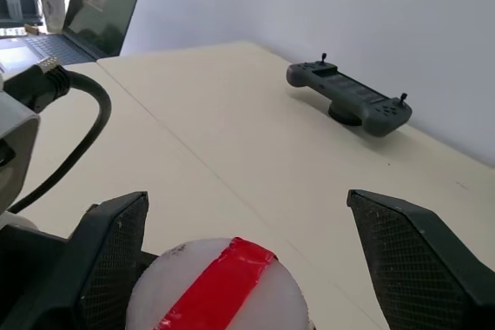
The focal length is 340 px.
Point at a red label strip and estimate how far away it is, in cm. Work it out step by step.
Pixel: (190, 328)
Edges: (191, 284), (235, 314)
Size in pixels = √((235 - 191)² + (314 - 284)²) = 53 px
True size ≈ 1.1 cm
Depth = focal length · true size / size in pixels = 340 · 1.1 / 53 = 7.1 cm
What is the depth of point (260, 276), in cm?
7.9
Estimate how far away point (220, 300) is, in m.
0.07
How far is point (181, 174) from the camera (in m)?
0.41
